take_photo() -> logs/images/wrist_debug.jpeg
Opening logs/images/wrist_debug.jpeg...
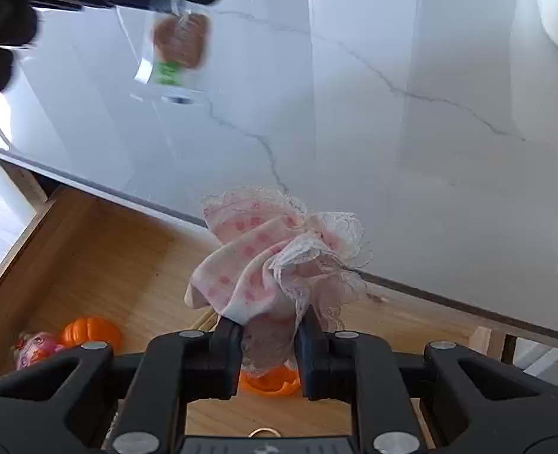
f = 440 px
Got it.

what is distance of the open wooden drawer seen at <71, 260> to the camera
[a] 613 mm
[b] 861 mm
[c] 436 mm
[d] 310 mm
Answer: c
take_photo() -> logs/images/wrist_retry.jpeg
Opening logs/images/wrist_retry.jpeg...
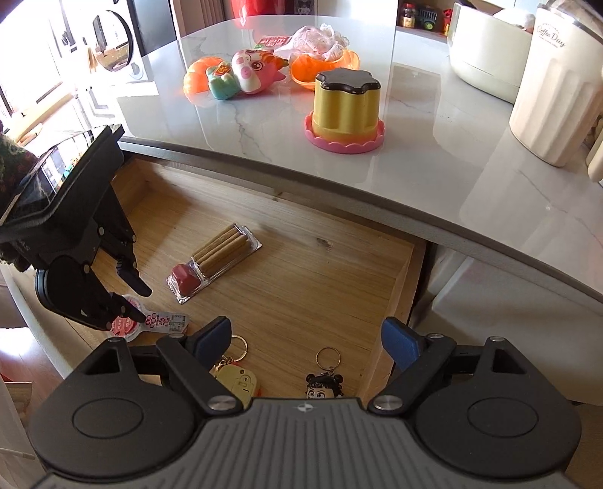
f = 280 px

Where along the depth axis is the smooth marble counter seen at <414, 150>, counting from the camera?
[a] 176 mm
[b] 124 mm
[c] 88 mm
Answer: a
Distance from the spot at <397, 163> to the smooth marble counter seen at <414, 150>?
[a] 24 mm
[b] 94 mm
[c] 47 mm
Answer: a
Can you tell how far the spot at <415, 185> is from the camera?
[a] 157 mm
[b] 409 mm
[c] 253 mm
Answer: a
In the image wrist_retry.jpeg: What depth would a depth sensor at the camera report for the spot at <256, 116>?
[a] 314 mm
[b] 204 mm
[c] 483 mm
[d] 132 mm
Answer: b
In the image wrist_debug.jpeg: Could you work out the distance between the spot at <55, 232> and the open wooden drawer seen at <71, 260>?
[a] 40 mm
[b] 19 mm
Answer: a
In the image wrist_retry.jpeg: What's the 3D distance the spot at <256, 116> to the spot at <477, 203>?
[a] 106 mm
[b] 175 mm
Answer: b
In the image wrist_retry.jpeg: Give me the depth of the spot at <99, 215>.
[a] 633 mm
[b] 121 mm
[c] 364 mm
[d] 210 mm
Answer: d
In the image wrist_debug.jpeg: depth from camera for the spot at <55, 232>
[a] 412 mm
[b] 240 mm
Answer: a
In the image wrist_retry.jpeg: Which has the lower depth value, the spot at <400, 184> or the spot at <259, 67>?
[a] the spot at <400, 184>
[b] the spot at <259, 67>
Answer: a
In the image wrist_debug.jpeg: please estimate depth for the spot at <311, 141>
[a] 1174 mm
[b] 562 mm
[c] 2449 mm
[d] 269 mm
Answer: d
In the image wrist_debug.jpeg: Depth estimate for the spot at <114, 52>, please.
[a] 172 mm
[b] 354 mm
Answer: b
